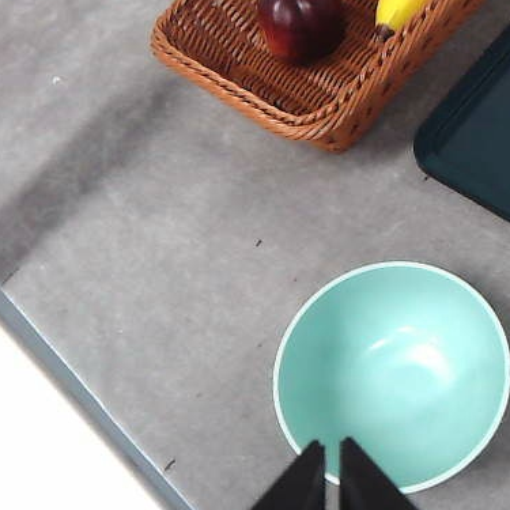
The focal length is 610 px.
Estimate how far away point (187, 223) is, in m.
0.45
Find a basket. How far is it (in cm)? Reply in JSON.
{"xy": [244, 72], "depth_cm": 48.2}
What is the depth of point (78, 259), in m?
0.47
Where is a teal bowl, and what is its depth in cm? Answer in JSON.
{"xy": [395, 362], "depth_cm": 35.8}
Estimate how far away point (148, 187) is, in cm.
48.0
